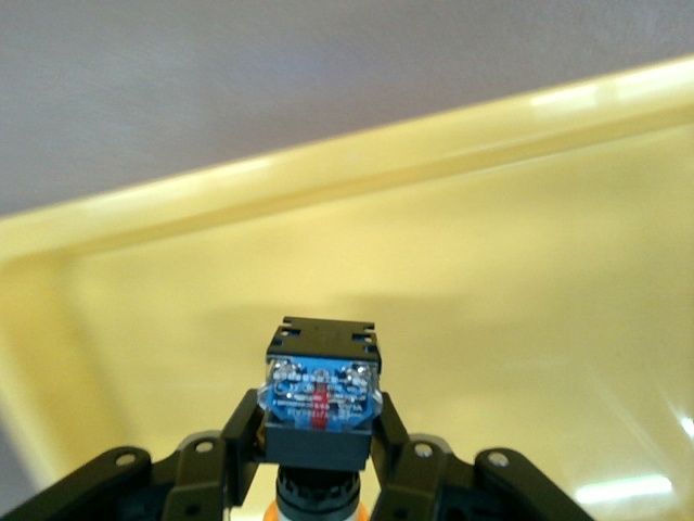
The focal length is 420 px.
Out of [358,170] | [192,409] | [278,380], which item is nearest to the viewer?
[278,380]

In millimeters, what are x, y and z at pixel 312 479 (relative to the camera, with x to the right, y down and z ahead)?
(-11, 62, 119)

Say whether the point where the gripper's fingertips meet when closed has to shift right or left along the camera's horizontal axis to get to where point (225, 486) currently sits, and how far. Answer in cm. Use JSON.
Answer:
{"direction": "left", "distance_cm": 1.7}

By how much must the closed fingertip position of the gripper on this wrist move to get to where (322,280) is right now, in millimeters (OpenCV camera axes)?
(-1, -52, 21)

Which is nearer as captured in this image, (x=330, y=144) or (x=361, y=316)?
(x=330, y=144)

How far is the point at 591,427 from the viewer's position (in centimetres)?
20.6

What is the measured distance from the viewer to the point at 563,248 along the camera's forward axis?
0.585 feet

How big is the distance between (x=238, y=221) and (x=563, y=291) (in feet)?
0.475

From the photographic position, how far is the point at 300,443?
11.4cm

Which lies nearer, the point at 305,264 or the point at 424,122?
the point at 424,122

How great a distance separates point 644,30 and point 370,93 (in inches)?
4.00

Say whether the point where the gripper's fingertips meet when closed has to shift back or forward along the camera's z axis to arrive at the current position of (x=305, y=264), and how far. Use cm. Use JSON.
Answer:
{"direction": "forward", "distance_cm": 1.9}

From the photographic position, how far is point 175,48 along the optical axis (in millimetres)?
158

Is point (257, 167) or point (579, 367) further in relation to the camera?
point (579, 367)

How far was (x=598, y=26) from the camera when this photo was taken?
0.151 m

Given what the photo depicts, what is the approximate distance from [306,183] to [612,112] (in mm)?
115

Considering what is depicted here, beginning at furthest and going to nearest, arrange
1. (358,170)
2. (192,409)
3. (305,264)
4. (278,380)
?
(192,409) > (305,264) > (358,170) > (278,380)

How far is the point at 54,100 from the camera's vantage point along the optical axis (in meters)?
0.164

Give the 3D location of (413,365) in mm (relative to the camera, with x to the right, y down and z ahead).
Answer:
(30, 48, 197)

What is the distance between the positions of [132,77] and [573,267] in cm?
19.6

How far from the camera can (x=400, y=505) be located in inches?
3.39

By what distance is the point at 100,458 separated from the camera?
0.316 ft

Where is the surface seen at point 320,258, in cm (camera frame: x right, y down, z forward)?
(-1.3, -0.1, 18.2)

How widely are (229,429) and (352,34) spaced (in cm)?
14.0

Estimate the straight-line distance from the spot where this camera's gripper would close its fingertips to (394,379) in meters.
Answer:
0.048

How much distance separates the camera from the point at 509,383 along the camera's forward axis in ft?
0.653

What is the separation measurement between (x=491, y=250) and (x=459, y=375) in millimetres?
62
